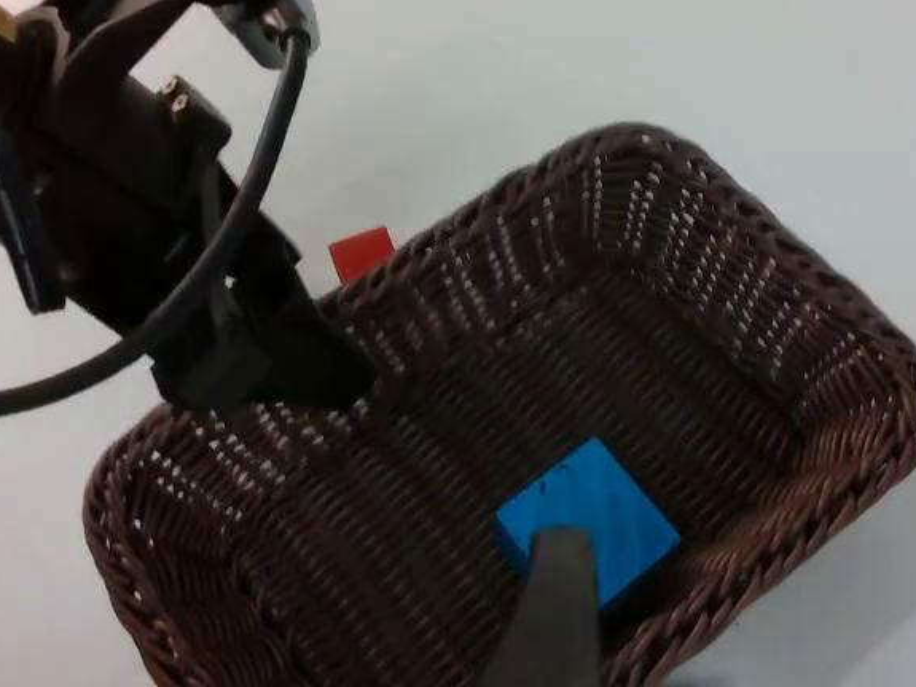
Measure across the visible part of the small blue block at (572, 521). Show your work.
Real size ≈ 5.0 cm
Opposite edges: (537, 480), (628, 587)
Apparent size = √((628 - 537)² + (587 - 480)²) = 140 px
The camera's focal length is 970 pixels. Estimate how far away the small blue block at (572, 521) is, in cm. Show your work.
Depth = focal length · real size / apparent size = 970 · 5.0 / 140 = 34.6 cm
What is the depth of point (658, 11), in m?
0.561
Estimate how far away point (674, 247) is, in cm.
44.6
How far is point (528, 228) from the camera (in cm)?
43.1
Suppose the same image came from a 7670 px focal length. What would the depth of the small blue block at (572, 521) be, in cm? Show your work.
Depth = focal length · real size / apparent size = 7670 · 5.0 / 140 = 273.9 cm
